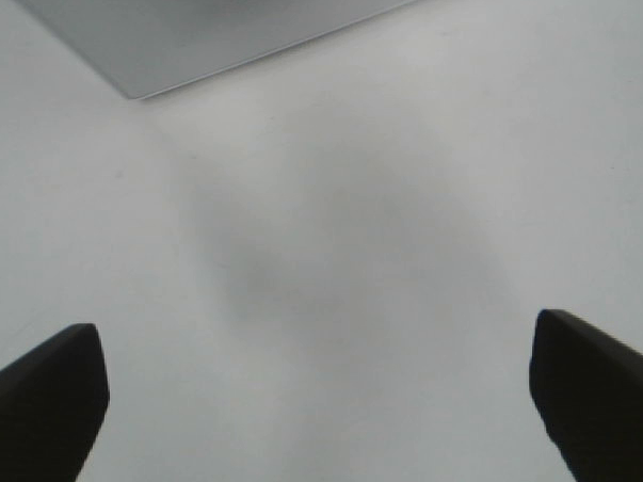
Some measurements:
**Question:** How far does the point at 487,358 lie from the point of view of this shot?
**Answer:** approximately 0.335 meters

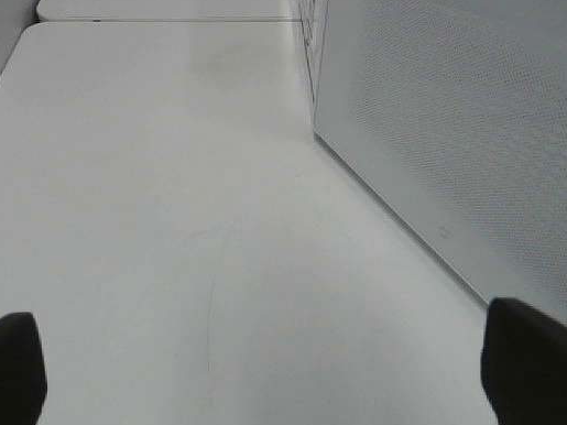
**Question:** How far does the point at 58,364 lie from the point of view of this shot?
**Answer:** approximately 0.377 meters

